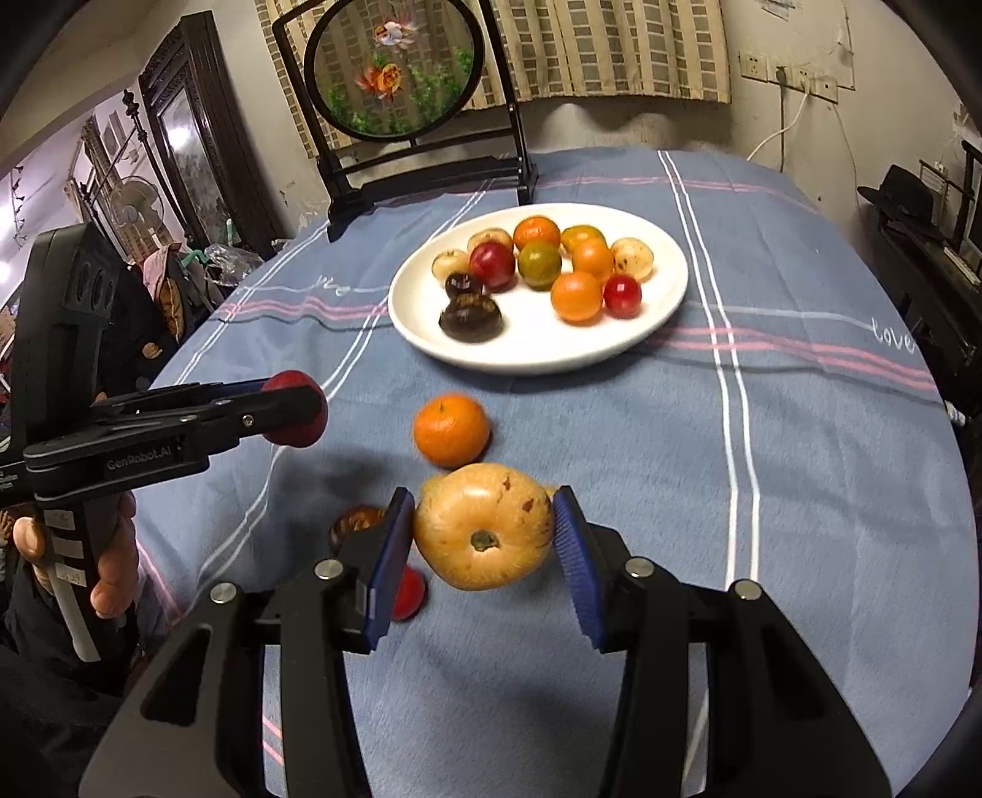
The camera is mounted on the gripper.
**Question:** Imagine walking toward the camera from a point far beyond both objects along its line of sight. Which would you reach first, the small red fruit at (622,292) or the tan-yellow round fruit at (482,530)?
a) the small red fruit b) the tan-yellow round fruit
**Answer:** a)

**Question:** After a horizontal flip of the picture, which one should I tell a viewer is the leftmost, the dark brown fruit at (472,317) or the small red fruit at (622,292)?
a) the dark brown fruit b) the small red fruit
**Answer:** b)

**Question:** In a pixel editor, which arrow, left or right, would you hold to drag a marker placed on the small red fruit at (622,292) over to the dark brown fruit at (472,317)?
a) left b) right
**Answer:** a)

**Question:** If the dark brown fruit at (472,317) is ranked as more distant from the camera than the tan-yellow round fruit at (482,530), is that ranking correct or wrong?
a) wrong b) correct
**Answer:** b)

